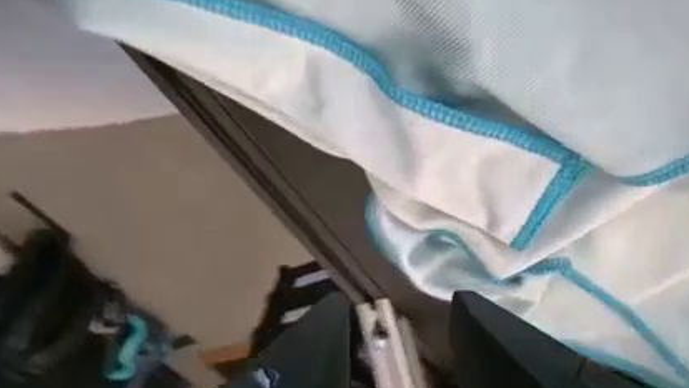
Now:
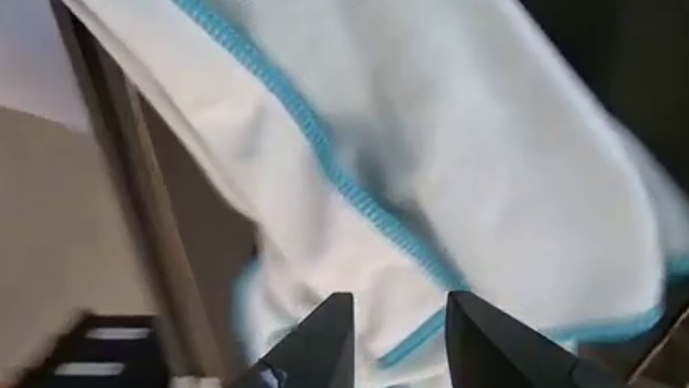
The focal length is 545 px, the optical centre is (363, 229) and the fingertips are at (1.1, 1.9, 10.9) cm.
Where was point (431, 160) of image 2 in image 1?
[481, 42]
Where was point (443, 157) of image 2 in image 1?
[490, 34]
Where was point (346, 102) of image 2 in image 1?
[380, 21]
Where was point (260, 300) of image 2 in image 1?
[389, 225]
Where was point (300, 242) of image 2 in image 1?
[395, 166]
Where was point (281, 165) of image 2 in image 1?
[350, 105]
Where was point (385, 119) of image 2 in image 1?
[422, 21]
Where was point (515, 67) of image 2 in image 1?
out of view
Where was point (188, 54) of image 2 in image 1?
[234, 44]
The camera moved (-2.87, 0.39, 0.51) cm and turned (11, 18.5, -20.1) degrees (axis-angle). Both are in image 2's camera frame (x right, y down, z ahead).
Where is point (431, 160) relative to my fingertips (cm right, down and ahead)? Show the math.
In image 1: (481, 42)
Lens distortion: small
Without the rotation = (481, 42) rotated by (-11, -18.5, 20.1) degrees = (340, 174)
Parallax in x = 340 - 431 = -91 px
Pixels from centre = 340 - 363 = -23 px
Depth = (focal length × move right - pixels from centre × move ahead) / parallax = (545 × (-2.87) - (-23) × 0.51) / (-91) = (-1564.15 - (-11.73)) / (-91) = -1552.42 / (-91) = 17.1 cm
Right of the camera = (x - centre x) × depth / focal length = (431 - 363) × 17.1 / 545 = 2.1 cm
Down from the camera = (y - centre y) × depth / focal length = (160 - 229) × 17.1 / 545 = -2.2 cm
From the fingertips = (right, down, depth) - fingertips = (2.1, -2.2, 17.1) - (1.1, 1.9, 10.9) = (1.0, -4.1, 6.2) cm
Between the fingers? no
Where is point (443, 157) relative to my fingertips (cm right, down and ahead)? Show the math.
In image 1: (490, 34)
Lens distortion: small
Without the rotation = (490, 34) rotated by (-11, -18.5, 20.1) degrees = (350, 170)
Parallax in x = 350 - 443 = -93 px
Pixels from centre = 350 - 363 = -13 px
Depth = (focal length × move right - pixels from centre × move ahead) / parallax = (545 × (-2.87) - (-13) × 0.51) / (-93) = (-1564.15 - (-6.63)) / (-93) = -1557.52 / (-93) = 16.7 cm
Right of the camera = (x - centre x) × depth / focal length = (443 - 363) × 16.7 / 545 = 2.5 cm
Down from the camera = (y - centre y) × depth / focal length = (157 - 229) × 16.7 / 545 = -2.2 cm
From the fingertips = (right, down, depth) - fingertips = (2.5, -2.2, 16.7) - (1.1, 1.9, 10.9) = (1.4, -4.1, 5.8) cm
Between the fingers? no
